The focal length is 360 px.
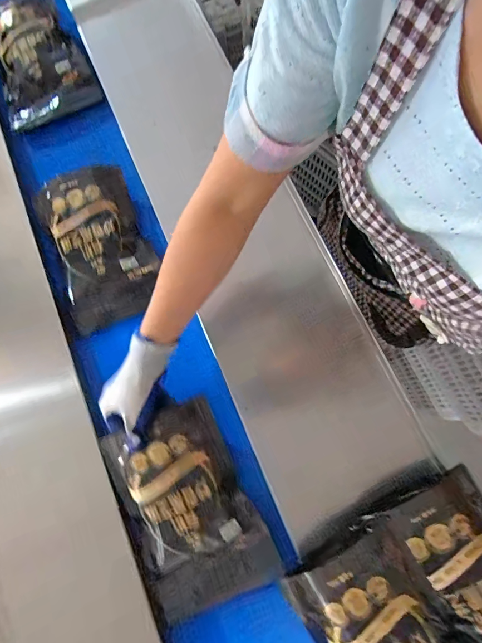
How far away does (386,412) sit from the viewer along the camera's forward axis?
860 mm

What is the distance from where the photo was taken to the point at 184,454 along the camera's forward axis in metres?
0.476

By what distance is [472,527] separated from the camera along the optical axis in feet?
1.364

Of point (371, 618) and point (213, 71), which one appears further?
point (213, 71)

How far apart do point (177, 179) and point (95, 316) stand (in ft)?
2.945

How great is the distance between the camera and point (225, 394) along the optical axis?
1.693 feet

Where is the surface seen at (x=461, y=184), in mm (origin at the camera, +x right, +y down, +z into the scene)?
(133, -82, 215)

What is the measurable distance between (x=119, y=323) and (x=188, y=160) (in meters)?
0.920

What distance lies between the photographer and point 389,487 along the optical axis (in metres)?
0.494

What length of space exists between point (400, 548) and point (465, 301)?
31.6 centimetres

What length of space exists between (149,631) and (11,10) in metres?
1.291

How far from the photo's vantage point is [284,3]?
216 millimetres

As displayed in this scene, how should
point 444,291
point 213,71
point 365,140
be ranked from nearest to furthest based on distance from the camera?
1. point 365,140
2. point 444,291
3. point 213,71

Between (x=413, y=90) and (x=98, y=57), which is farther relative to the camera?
(x=98, y=57)

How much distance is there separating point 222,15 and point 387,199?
1.379 metres

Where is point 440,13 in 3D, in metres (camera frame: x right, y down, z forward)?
(0.097, -0.149, 0.174)

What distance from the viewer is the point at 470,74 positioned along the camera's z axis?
18.0 centimetres

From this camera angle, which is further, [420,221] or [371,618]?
[371,618]

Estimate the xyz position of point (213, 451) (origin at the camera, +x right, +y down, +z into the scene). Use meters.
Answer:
(-0.037, 0.176, 0.486)

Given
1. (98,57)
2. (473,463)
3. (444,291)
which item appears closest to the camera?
(444,291)

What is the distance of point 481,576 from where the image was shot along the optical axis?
40.3cm

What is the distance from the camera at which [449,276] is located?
261 mm

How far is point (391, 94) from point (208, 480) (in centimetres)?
45.2
